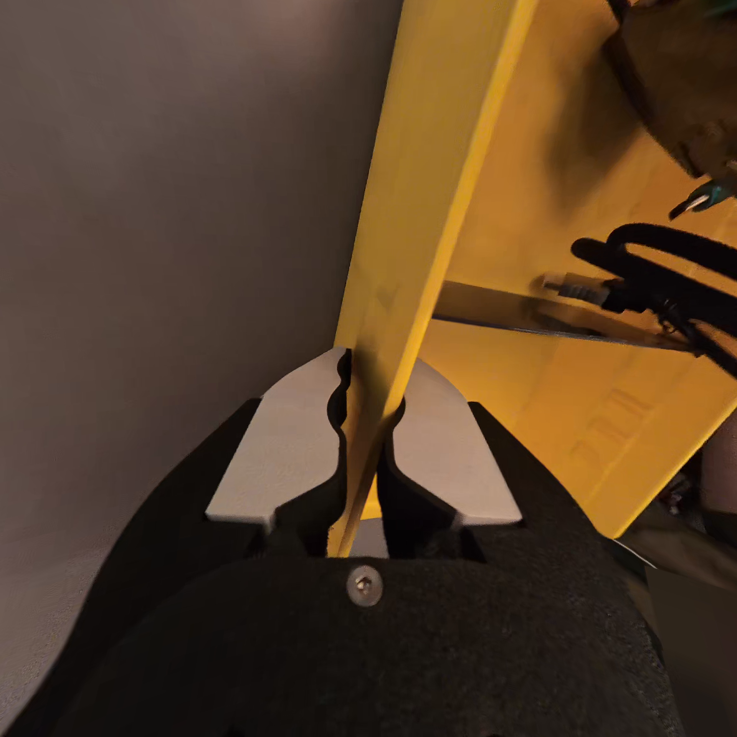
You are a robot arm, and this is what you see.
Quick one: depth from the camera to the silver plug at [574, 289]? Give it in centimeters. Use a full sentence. From the lens, the silver plug at [574, 289] is about 18.2 centimetres away.
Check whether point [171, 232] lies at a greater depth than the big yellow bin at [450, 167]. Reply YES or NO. YES.
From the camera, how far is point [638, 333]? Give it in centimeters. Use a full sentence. Relative to the camera, point [638, 333] sits at a depth of 16.8 centimetres.
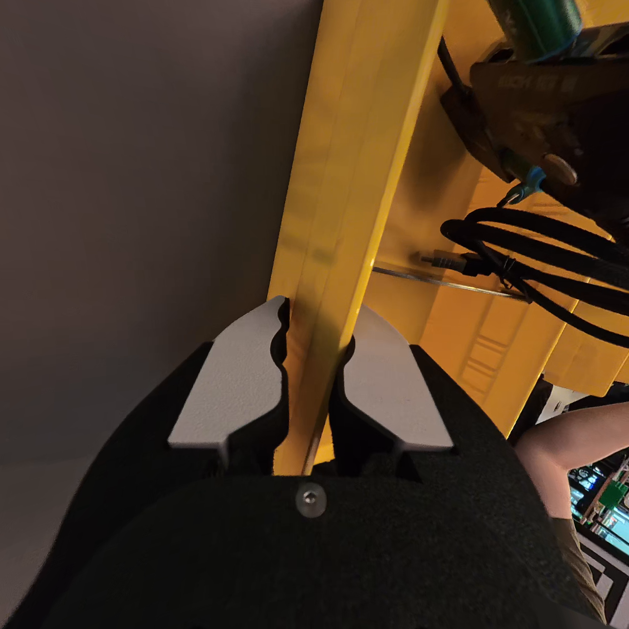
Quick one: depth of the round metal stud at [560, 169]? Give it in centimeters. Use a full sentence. From the lens, the round metal stud at [560, 169] is about 10.9 centimetres away.
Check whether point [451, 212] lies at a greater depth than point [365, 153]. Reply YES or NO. YES.
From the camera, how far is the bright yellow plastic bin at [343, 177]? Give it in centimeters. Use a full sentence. Relative to the camera, the bright yellow plastic bin at [343, 177] sits at a depth of 10.2 centimetres.
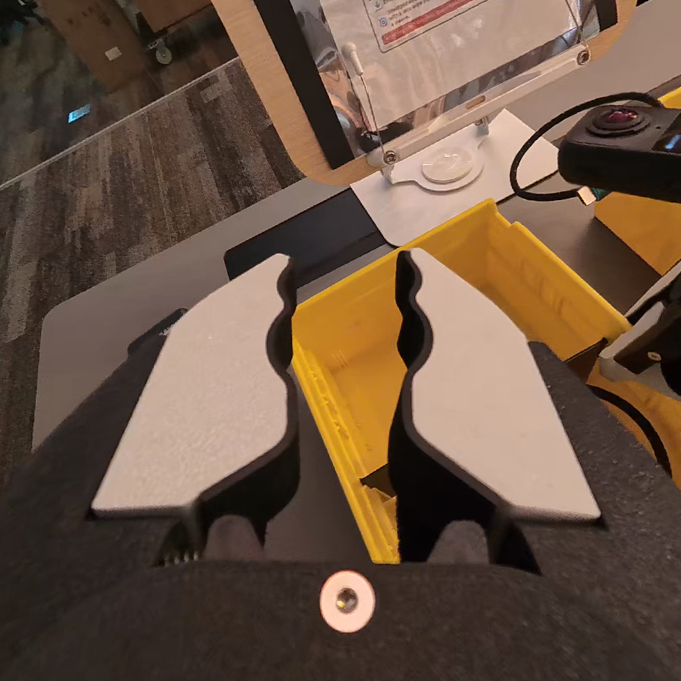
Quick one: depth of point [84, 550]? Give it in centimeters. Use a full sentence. From the lens, point [84, 550] is about 6.2 centimetres away.
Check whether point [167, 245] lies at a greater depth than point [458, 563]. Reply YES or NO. YES.
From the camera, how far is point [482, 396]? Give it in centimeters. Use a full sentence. Relative to the camera, point [482, 396] sits at a depth of 8.1 centimetres.
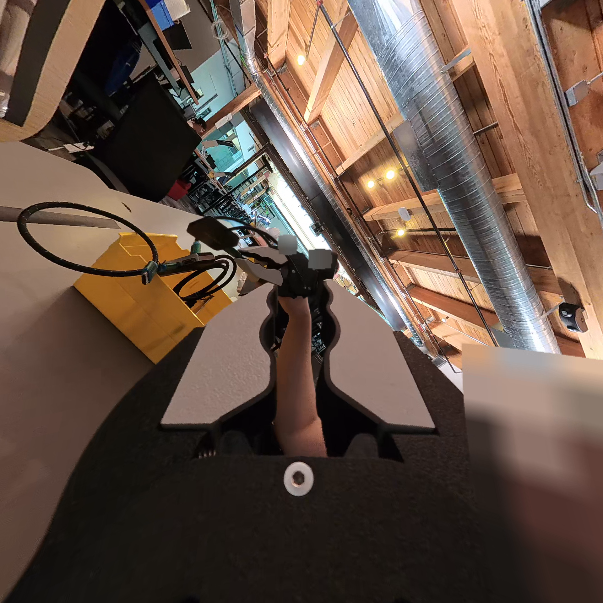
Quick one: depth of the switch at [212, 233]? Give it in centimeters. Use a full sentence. From the lens, the switch at [212, 233] is about 38.5 centimetres away.
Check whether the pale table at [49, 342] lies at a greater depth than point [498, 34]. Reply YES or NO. NO.
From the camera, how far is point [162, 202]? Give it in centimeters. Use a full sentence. Relative to the camera, point [162, 202] sits at a depth of 388.6 centimetres.
